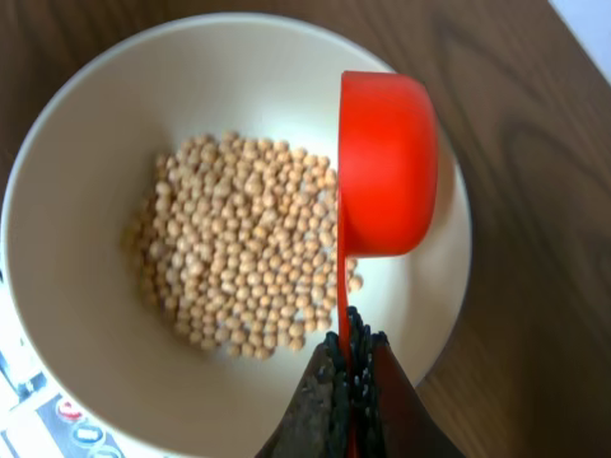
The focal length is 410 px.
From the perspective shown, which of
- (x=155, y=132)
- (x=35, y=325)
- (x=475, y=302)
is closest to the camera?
(x=35, y=325)

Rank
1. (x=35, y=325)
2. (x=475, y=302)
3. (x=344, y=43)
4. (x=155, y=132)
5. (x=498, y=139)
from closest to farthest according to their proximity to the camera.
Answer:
(x=35, y=325) < (x=344, y=43) < (x=155, y=132) < (x=475, y=302) < (x=498, y=139)

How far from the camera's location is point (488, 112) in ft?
0.954

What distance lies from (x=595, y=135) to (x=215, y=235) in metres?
0.294

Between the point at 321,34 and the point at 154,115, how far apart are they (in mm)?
81

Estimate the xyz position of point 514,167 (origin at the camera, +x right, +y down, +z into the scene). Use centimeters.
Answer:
(15.2, -4.5, 28.6)

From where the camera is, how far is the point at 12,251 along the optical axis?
14.4 cm

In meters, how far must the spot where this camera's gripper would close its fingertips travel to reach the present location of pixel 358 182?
0.050

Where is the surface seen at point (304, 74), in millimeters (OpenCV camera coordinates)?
(0, -68, 182)

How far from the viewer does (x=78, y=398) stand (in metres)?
0.140

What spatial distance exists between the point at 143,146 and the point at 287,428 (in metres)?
0.162

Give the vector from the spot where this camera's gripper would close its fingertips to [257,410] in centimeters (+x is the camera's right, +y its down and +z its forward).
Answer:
(-2.7, 4.0, 7.6)

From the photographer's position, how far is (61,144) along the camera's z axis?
0.158m

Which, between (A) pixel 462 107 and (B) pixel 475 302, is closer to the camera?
(B) pixel 475 302

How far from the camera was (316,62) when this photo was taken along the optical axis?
176 mm

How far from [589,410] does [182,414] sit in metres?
0.265

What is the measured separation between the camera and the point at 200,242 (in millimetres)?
207

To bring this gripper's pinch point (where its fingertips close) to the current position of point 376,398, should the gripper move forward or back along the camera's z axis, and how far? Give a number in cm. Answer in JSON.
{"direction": "back", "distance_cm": 2.9}

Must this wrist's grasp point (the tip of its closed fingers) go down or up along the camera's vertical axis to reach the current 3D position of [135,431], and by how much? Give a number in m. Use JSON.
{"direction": "down", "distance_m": 0.033}

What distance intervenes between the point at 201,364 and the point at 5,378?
0.102m

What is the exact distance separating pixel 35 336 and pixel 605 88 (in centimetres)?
39.8

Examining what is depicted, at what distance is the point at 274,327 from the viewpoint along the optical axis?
0.675 ft

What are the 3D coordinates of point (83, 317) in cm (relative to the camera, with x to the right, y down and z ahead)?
(-8.4, 3.4, 16.4)

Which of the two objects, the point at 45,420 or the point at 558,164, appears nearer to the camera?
the point at 45,420

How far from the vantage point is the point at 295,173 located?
0.220 meters

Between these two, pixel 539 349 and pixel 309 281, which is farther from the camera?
pixel 539 349

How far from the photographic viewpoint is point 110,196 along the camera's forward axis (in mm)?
188
